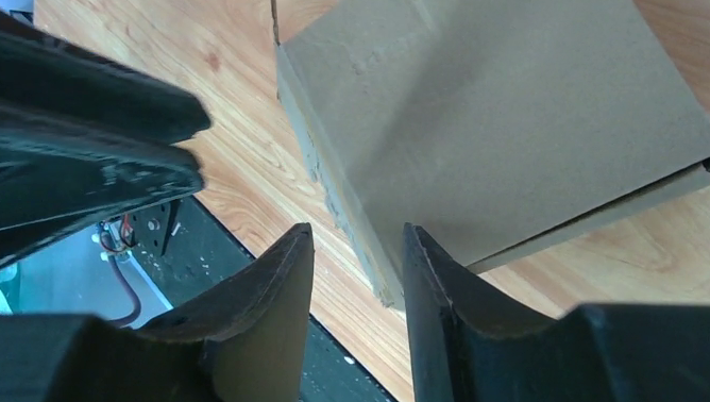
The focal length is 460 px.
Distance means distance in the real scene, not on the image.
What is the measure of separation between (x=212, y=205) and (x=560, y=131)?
30.2cm

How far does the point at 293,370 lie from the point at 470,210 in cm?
7.2

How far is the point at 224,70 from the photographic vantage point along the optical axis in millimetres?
332

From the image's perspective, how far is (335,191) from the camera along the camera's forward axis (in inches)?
6.54

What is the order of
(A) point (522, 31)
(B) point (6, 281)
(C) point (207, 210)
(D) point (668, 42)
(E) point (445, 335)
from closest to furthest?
(E) point (445, 335)
(A) point (522, 31)
(D) point (668, 42)
(C) point (207, 210)
(B) point (6, 281)

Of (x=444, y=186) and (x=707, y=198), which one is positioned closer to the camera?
(x=444, y=186)

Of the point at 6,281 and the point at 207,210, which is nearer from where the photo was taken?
the point at 207,210

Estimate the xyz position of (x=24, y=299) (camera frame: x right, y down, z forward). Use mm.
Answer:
(-535, 159, 744)

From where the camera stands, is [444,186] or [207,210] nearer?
[444,186]

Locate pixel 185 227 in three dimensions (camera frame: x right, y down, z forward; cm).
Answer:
(-14.9, 2.2, 40.2)

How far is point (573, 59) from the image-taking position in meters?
0.129

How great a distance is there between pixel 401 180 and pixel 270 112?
0.600 feet

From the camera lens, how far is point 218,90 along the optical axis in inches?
13.45

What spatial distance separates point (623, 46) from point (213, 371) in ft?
0.435

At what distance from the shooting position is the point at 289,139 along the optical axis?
304 millimetres

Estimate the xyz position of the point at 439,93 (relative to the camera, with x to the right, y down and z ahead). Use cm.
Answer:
(2.7, -3.5, 14.5)

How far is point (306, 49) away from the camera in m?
0.162

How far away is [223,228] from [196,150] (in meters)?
0.068

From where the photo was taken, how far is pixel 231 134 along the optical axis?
0.342 metres

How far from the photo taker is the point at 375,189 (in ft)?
0.510

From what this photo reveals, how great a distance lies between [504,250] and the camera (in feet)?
0.471

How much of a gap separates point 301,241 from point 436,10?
0.086 metres

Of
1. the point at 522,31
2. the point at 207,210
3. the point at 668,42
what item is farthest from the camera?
the point at 207,210
